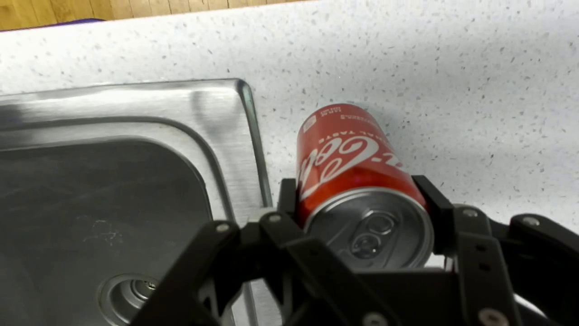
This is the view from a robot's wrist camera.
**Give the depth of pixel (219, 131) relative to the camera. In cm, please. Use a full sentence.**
From the lens, pixel (219, 131) is about 23.3 cm away.

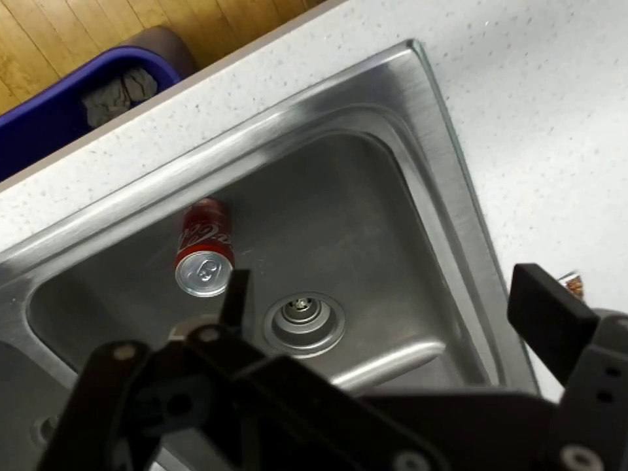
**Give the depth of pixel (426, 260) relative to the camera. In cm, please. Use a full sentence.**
From the lens, pixel (426, 260) is about 48.6 cm away.

